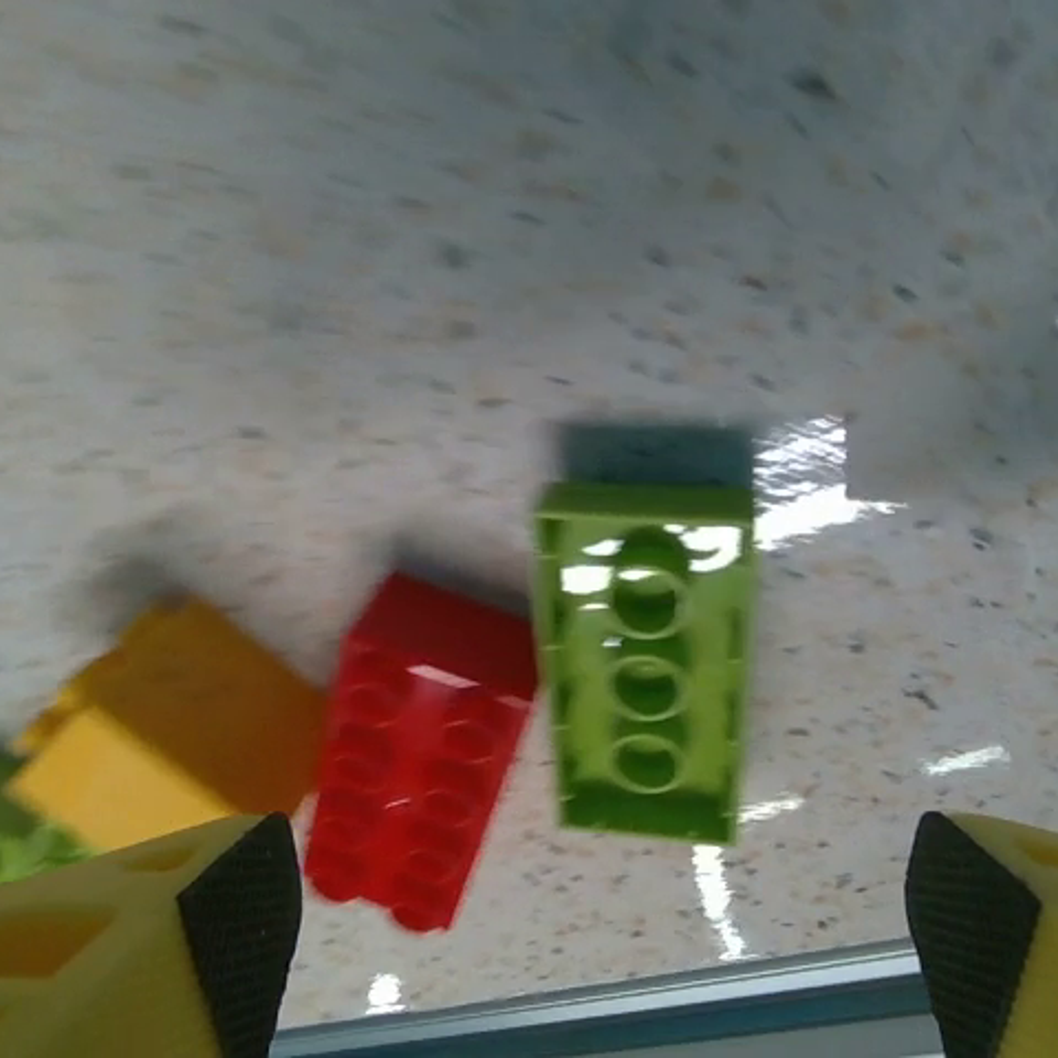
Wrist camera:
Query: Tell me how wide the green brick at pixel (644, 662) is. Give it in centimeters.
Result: 3.1 centimeters
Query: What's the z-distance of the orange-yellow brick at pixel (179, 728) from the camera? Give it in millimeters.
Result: Looks like 141 millimeters.
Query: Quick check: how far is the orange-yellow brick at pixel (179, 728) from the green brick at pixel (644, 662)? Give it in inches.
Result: The distance is about 3.0 inches.
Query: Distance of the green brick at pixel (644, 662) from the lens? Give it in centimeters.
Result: It's about 13.6 centimeters away.
